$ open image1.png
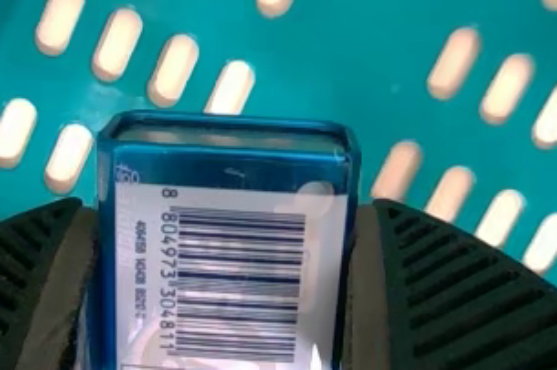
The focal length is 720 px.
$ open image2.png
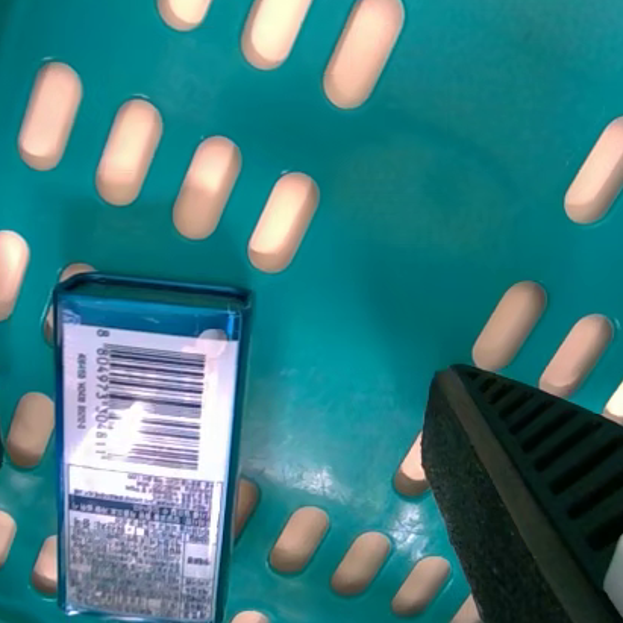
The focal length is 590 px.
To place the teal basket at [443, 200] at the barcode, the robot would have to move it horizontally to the left in the image.
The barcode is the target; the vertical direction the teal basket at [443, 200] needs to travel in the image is down.
